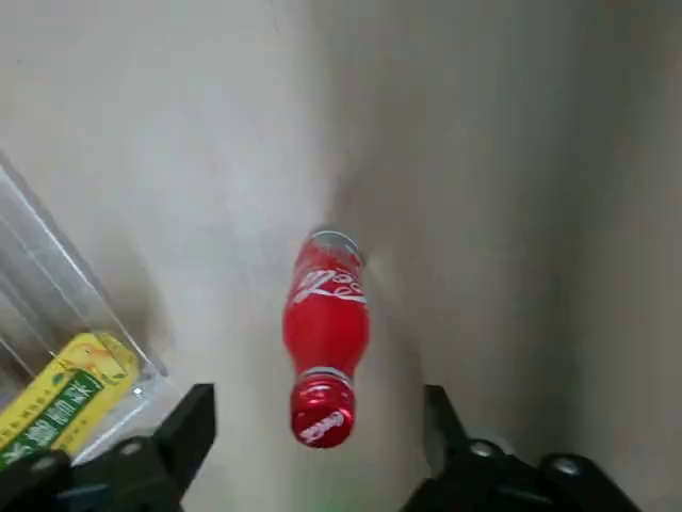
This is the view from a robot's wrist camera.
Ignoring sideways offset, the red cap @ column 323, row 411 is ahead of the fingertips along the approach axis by 16mm.
